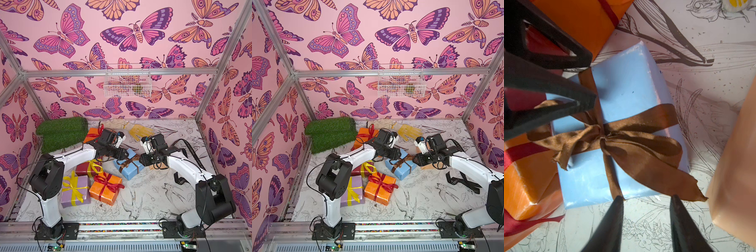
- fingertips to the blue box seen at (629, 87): 92 mm.
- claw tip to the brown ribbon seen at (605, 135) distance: 67 mm.
